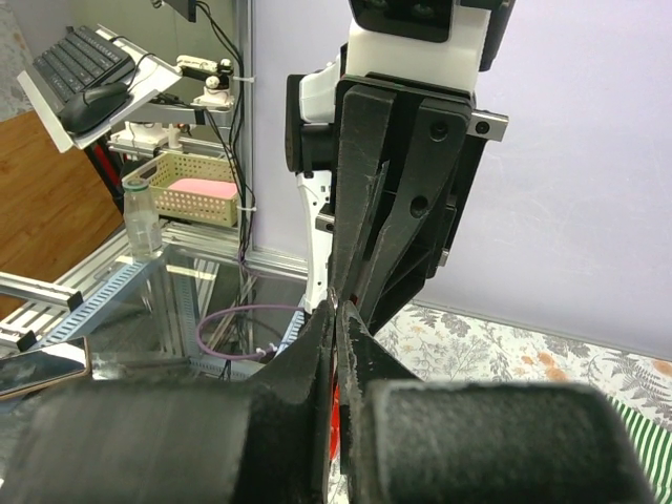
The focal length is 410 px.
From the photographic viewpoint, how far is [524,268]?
83.0 cm

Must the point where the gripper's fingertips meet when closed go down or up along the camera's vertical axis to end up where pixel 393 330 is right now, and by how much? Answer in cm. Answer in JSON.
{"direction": "down", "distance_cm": 12.1}

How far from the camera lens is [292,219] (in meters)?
0.887

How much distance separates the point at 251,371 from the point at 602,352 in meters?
0.668

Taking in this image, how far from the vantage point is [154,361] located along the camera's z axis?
658 mm

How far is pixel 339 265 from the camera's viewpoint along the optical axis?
0.593ft

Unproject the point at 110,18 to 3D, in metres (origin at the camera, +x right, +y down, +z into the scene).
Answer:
(-1.286, -1.340, 2.282)

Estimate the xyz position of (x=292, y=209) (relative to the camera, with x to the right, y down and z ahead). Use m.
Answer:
(-0.100, -0.100, 0.871)

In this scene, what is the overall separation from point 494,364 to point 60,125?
2.599 ft

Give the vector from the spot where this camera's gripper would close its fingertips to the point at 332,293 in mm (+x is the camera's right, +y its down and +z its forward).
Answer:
(-3, -2, 32)

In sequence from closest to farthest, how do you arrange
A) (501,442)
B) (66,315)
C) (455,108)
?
(501,442) < (455,108) < (66,315)

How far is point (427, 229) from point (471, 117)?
5.5 centimetres

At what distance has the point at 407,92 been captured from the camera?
167 mm

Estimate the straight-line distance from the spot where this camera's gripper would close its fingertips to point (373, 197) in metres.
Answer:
0.054

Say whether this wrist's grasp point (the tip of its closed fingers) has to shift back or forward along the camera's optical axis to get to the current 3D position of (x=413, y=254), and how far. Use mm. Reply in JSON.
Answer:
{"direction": "forward", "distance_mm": 59}

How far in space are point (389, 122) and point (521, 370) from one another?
2.263ft

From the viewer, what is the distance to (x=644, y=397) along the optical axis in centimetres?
71.0

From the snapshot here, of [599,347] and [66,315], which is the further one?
[599,347]

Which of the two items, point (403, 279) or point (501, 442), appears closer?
point (501, 442)

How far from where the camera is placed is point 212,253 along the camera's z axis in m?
0.918

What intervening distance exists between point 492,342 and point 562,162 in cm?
35.0

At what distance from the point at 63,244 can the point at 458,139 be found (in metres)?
2.351

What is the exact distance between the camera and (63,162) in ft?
6.739

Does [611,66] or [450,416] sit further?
[611,66]

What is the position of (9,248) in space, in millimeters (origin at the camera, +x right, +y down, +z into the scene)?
(-1410, -36, 1737)

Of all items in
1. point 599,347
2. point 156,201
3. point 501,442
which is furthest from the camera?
point 156,201

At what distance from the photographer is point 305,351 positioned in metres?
0.096
